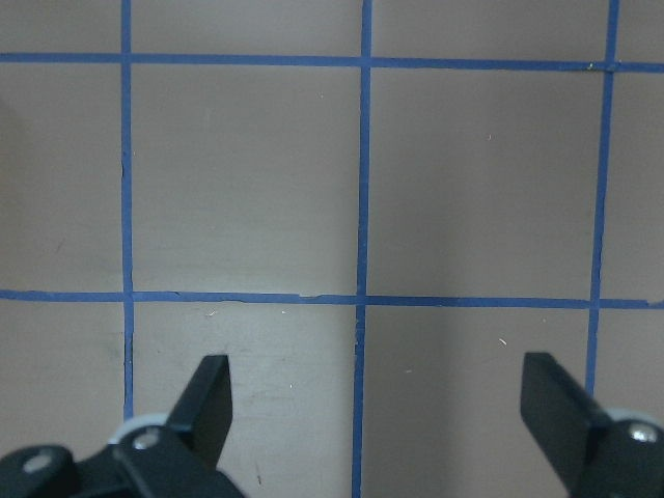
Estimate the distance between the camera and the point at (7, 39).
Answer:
48.3 centimeters
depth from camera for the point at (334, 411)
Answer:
50.4 centimeters
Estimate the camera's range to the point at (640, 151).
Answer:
48.8 centimeters
